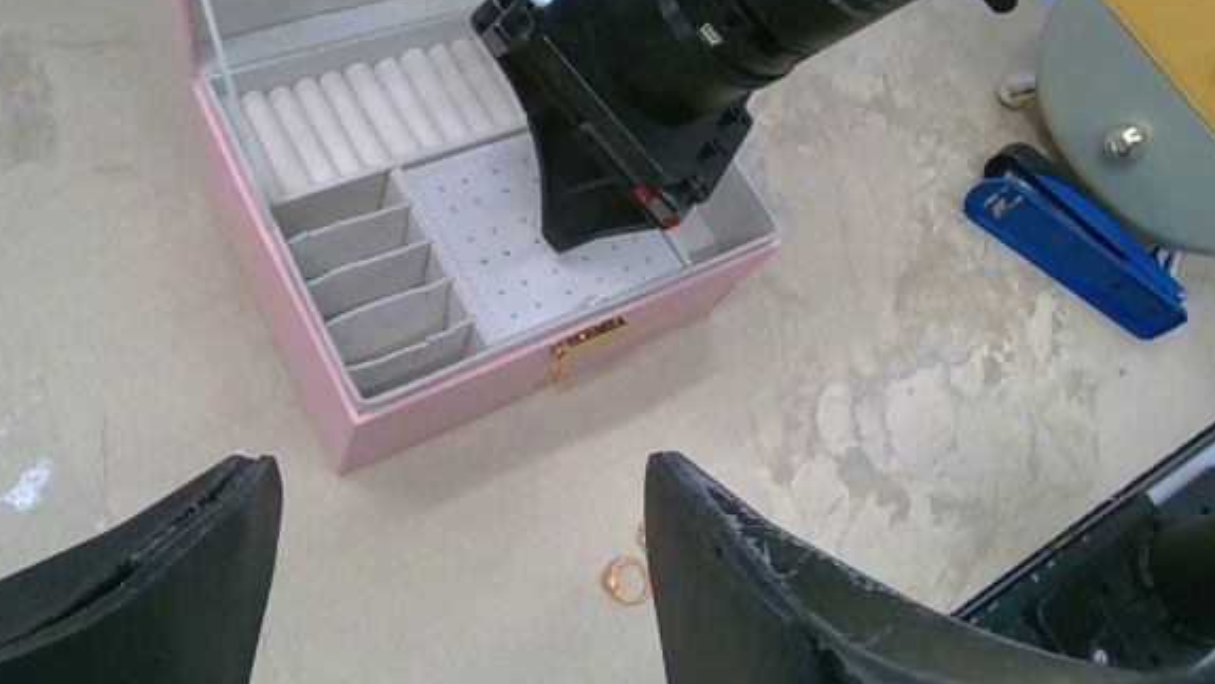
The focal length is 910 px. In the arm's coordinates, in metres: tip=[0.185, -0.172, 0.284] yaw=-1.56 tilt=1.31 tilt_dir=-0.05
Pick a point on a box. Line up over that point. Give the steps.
Box: pixel (434, 316)
Spot straight below the gripper: (333, 664)
Gap right in the image ≈ 0.026 m
Gap up in the image ≈ 0.137 m
Image right, in the arm's axes = (cos(yaw), sin(yaw)) = (cos(-1.56), sin(-1.56)) = (0.011, -1.000)
Image up, in the arm's axes = (-sin(yaw), cos(yaw)) = (1.000, 0.011)
Move = gap right * image right + gap up * image up = 0.026 * (0.011, -1.000) + 0.137 * (1.000, 0.011) = (0.137, -0.024) m
Goal = tip + move = (0.185, -0.172) + (0.137, -0.024) = (0.322, -0.196) m
Distance to move = sqrt(0.137^2 + (-0.024)^2) = 0.139 m
Already lined up (within 0.02 m)? 0.139 >= 0.02, so no
